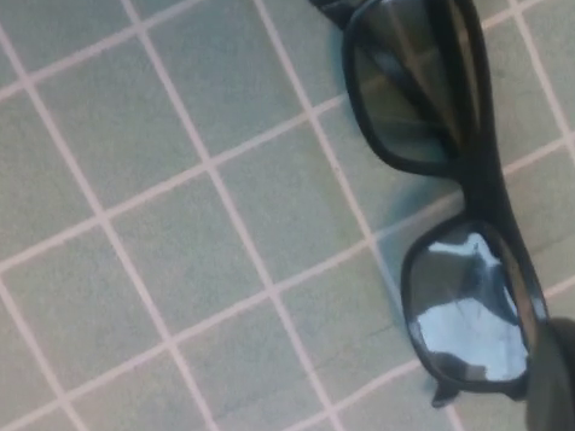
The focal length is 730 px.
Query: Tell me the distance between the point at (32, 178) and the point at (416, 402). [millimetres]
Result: About 160 millimetres.
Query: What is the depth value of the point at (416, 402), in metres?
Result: About 0.274 metres.
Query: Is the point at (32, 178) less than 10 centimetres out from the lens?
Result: No.
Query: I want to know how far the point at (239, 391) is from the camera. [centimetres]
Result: About 26.7 centimetres.
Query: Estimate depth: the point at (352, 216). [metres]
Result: About 0.265 metres.
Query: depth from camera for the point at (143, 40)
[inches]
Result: About 9.9 inches.
